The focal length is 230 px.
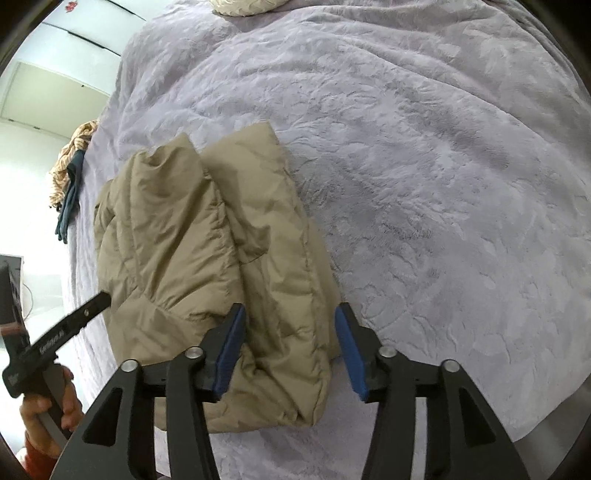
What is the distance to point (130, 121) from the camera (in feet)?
1.48

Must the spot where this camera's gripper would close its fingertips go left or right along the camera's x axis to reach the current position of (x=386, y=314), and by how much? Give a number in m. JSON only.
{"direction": "right", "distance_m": 0.076}

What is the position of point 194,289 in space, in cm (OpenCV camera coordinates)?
(-6.4, 2.5, 14.3)

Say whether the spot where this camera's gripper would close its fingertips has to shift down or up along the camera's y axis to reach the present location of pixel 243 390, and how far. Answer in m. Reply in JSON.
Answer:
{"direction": "down", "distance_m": 0.053}

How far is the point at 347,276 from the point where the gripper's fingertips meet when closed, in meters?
0.08

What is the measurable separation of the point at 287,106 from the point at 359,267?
214 millimetres

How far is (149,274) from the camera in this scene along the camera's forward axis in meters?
0.15

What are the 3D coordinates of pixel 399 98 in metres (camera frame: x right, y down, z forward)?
(0.115, -0.162, 0.179)

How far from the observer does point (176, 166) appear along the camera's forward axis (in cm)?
15.5

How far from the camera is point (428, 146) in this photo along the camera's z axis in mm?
163

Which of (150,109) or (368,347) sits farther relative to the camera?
(150,109)

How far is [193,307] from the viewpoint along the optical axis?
136 millimetres

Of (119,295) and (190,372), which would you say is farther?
(119,295)

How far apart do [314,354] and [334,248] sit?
98 mm

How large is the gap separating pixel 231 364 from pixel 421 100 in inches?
10.59

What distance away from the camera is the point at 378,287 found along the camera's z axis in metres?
0.17

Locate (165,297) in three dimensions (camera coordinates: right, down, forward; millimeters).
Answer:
(-90, 33, 145)

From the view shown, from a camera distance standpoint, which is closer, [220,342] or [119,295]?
[220,342]

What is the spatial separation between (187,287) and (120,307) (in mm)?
98

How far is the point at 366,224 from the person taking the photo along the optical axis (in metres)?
0.18

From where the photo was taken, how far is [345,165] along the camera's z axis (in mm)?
199

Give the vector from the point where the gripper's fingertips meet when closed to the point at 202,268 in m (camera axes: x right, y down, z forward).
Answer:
(-0.059, -0.026, 0.015)

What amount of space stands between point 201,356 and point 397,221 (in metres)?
0.17

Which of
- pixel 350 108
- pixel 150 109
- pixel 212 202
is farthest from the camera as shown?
pixel 150 109

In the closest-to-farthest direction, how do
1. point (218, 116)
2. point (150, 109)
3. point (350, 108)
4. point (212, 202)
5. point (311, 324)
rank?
point (311, 324), point (212, 202), point (350, 108), point (218, 116), point (150, 109)

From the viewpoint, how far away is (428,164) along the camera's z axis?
16.3cm
